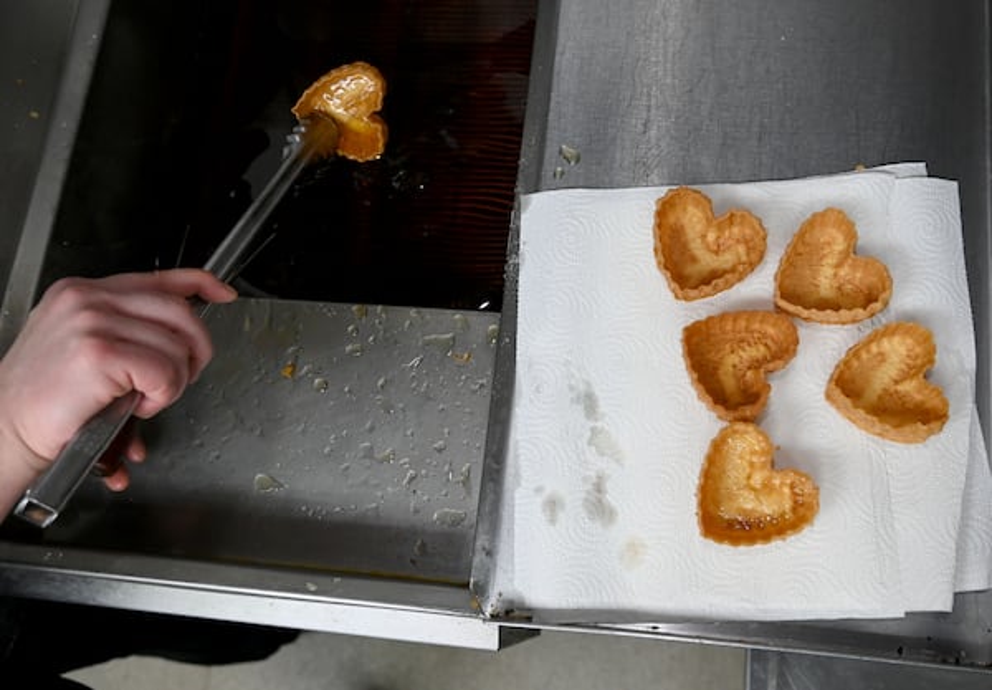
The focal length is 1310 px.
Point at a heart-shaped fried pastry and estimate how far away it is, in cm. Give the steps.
Position in the image: (890, 384)
Endpoints: (872, 331), (913, 442)
Size in pixels = sqrt((913 - 872)^2 + (442 - 331)^2) = 118 px
Real size: about 7.3 cm
Distance = focal length * real size / size in pixels = 1310 * 7.3 / 118 = 81.0 cm
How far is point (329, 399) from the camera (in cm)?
89.3
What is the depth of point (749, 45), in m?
0.903
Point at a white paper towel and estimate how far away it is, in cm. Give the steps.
Position in the image: (660, 431)
Endpoints: (511, 424), (971, 414)
Size in pixels = sqrt((971 - 511)^2 + (424 - 414)^2) = 460 px
Real size: about 28.6 cm
Distance = focal length * real size / size in pixels = 1310 * 28.6 / 460 = 81.4 cm
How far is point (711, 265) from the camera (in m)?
0.844
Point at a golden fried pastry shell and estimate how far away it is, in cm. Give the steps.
Position in the image: (830, 273)
Endpoints: (794, 235), (870, 316)
Size in pixels = sqrt((870 - 794)^2 + (316 - 235)^2) = 111 px
Real size: about 7.0 cm
Distance = focal length * real size / size in pixels = 1310 * 7.0 / 111 = 82.6 cm
